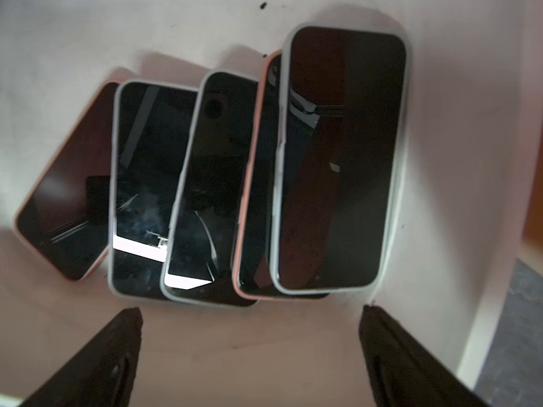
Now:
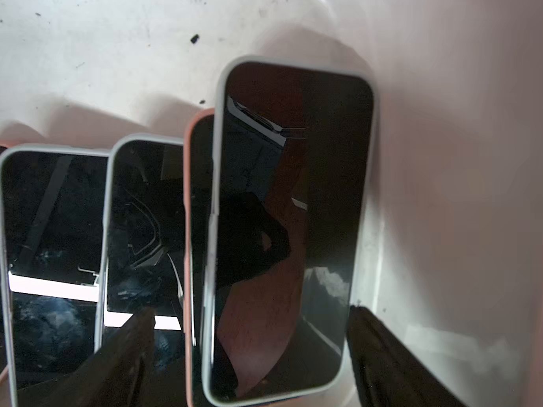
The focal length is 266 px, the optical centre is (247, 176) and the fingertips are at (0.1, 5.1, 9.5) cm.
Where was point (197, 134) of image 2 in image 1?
[270, 72]
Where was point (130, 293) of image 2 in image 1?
[201, 191]
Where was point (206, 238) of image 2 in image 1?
[274, 160]
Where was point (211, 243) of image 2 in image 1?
[278, 164]
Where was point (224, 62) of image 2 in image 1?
[285, 24]
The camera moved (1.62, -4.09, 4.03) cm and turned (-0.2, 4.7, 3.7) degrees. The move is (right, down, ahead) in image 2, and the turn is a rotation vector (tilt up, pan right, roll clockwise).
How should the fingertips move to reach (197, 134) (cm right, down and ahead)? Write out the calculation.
Match in image 1: (270, 72)
Lens distortion: small, but non-square pixels can throw off triangulation
Depth ≈ 12.0 cm
Right of the camera = (x - centre x) * depth / focal length = (197 - 247) * 12.0 / 266 = -2.3 cm
Down from the camera = (y - centre y) * depth / focal length = (134 - 176) * 12.0 / 266 = -1.9 cm
From the fingertips = (right, down, depth) - fingertips = (-2.3, -1.9, 12.0) - (0.1, 5.1, 9.5) = (-2.4, -7.0, 2.5) cm
Between the fingers? no
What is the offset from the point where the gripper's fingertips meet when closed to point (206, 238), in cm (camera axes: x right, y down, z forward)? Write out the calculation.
Match in image 1: (274, 160)
Lens distortion: small
Corrected for the turn = (274, 160) rotated by (0.2, -4.7, -3.7) degrees = (251, 158)
Disparity in y = 158 - 238 = -80 px
Pixels from centre = 158 - 176 = -18 px
Depth = (focal length * move down - pixels from centre * move ahead) / disparity = (266 * (-4.09) - (-18) * 4.03) / (-80) = (-1087.94 - (-72.54)) / (-80) = -1015.4 / (-80) = 12.7 cm
Right of the camera ≈ -2.0 cm
Down from the camera ≈ 2.8 cm
From the fingertips = (right, down, depth) - fingertips = (-2.0, 2.8, 12.7) - (0.1, 5.1, 9.5) = (-2.1, -2.3, 3.2) cm
Between the fingers? no
